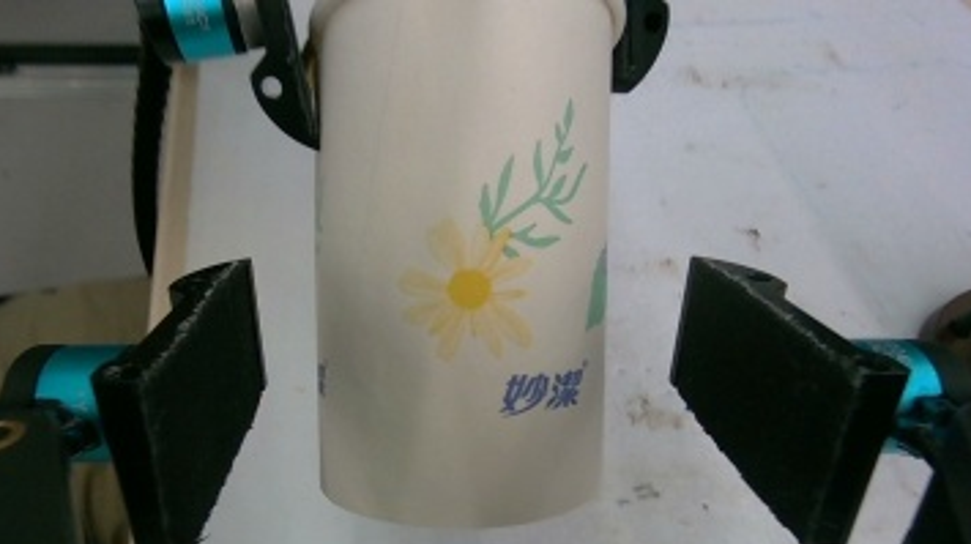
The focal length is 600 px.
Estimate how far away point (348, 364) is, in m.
0.088
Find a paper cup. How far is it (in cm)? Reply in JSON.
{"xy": [463, 83], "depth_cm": 7.6}
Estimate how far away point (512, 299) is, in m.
0.081
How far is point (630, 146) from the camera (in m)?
0.308
